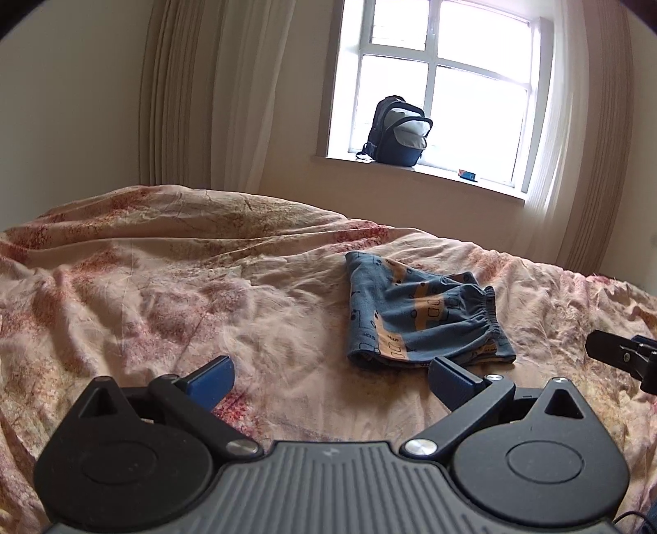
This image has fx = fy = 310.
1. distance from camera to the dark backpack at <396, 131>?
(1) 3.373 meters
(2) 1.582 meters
2
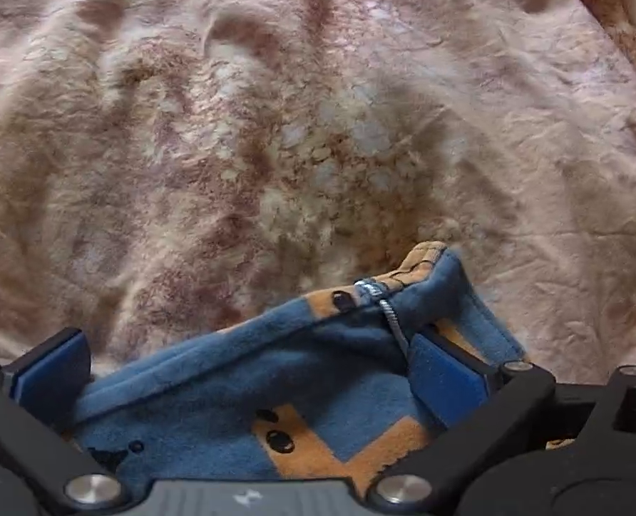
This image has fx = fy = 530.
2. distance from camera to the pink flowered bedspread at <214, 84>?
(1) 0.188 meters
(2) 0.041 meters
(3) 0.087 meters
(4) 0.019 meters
1
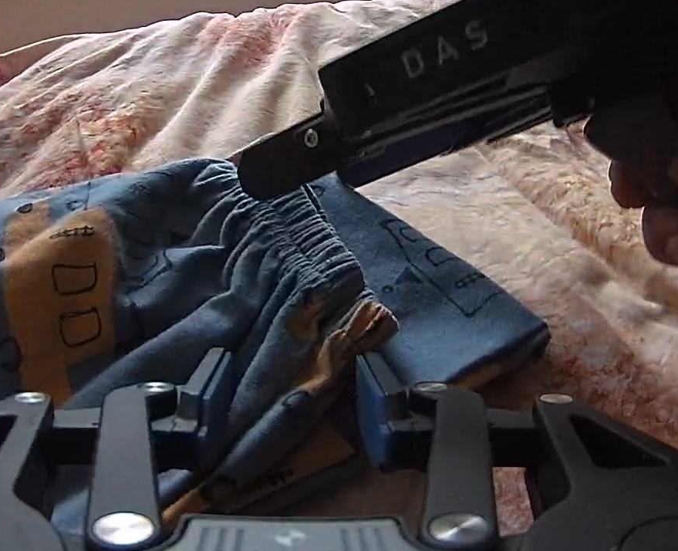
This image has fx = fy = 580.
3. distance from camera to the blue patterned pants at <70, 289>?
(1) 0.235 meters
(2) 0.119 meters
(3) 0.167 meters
3
